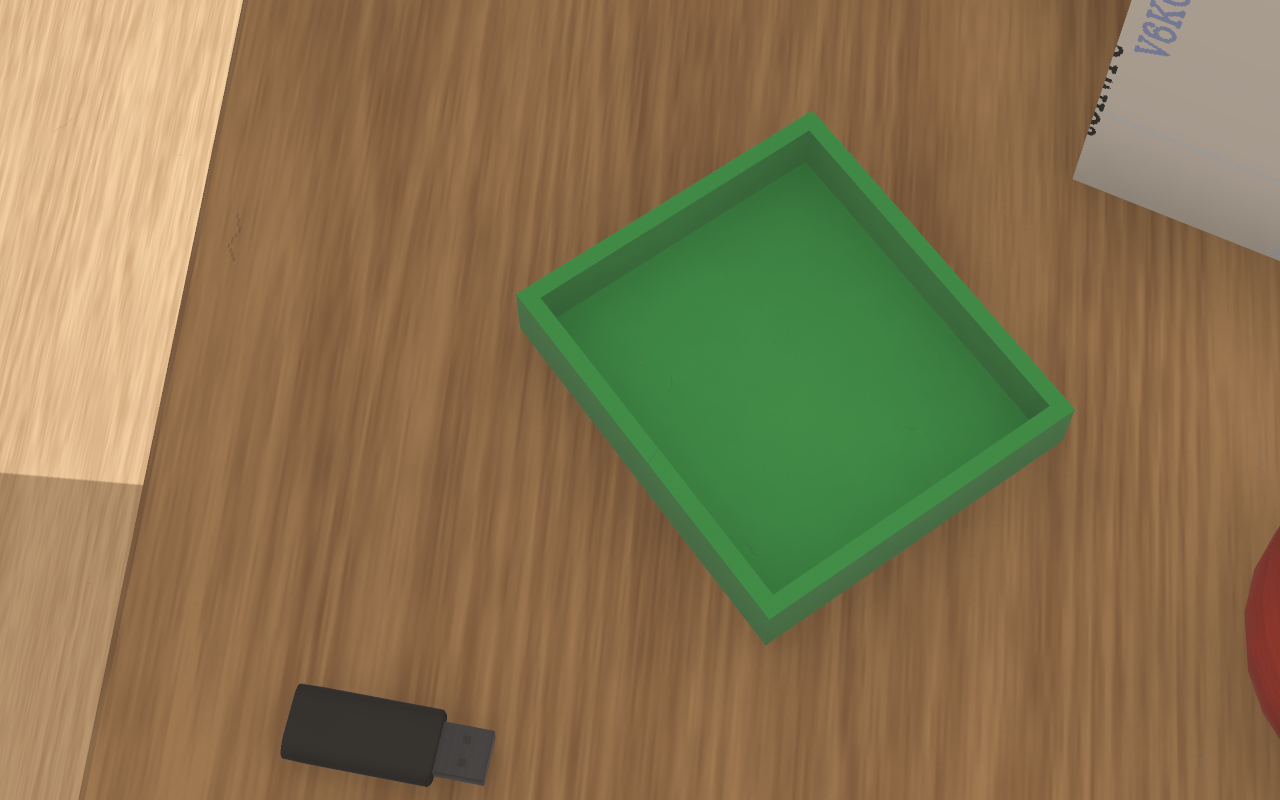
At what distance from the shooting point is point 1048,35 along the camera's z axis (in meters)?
0.594

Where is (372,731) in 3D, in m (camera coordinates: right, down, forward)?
(-0.060, 0.075, 0.503)

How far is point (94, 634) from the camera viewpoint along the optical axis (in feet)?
4.080

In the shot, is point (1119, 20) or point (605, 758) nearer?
point (605, 758)

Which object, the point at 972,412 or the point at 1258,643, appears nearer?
the point at 1258,643

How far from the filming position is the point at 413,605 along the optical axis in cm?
52.6

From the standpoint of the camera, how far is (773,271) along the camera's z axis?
56.0 centimetres

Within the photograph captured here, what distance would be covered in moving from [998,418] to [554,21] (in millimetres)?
162

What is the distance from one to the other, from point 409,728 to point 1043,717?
145 millimetres

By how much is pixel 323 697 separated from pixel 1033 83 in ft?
0.804

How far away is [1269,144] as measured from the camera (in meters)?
0.525

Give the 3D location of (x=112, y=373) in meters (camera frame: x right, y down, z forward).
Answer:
(-0.311, -0.016, 1.313)

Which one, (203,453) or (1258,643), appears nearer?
(1258,643)

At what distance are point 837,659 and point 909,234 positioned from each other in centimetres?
10.7

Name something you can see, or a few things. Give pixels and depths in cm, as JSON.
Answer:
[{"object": "USB stick", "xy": [383, 738], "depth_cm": 50.3}]

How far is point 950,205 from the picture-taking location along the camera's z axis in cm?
57.1

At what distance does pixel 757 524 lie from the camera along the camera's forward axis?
0.531 m

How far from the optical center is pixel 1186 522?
534 mm
